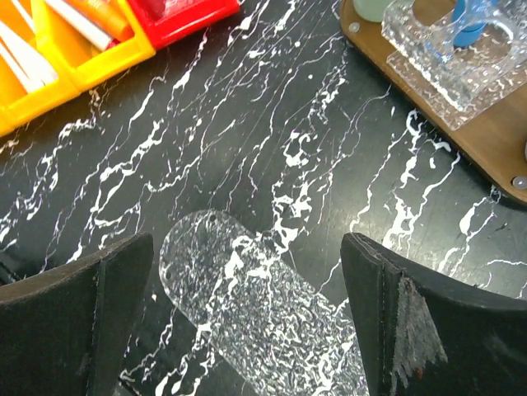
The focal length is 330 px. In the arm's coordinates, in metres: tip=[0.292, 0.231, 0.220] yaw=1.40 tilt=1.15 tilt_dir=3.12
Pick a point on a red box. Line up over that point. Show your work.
Red box: pixel (165, 26)
Going straight down, the gripper lands at: (311, 262)
Error right in the picture ≈ -0.159 m
Error up in the picture ≈ 0.284 m
Picture right, in the arm's axes = (cos(yaw), sin(yaw)) = (cos(1.40), sin(1.40)) = (0.170, 0.985)
Picture up, in the arm's axes = (-sin(yaw), cos(yaw)) = (-0.985, 0.170)
Move = error right · picture right + error up · picture up = -0.159 · (0.170, 0.985) + 0.284 · (-0.985, 0.170) = (-0.307, -0.108) m
New position = tip + move = (0.292, 0.231) + (-0.307, -0.108) = (-0.015, 0.123) m
Length of the move = √((-0.307)² + (-0.108)²) = 0.325 m
Lined up already (within 0.02 m)? 0.325 ≥ 0.02, so no
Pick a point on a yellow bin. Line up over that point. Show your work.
Yellow bin: pixel (90, 66)
Going straight down, the gripper lands at: (311, 262)
Error right in the picture ≈ -0.268 m
Error up in the picture ≈ 0.252 m
Picture right, in the arm's axes = (cos(yaw), sin(yaw)) = (cos(1.40), sin(1.40)) = (0.170, 0.985)
Picture up, in the arm's axes = (-sin(yaw), cos(yaw)) = (-0.985, 0.170)
Move = error right · picture right + error up · picture up = -0.268 · (0.170, 0.985) + 0.252 · (-0.985, 0.170) = (-0.294, -0.221) m
New position = tip + move = (0.292, 0.231) + (-0.294, -0.221) = (-0.002, 0.010) m
Length of the move = √((-0.294)² + (-0.221)²) = 0.368 m
Lined up already (within 0.02 m)? 0.368 ≥ 0.02, so no
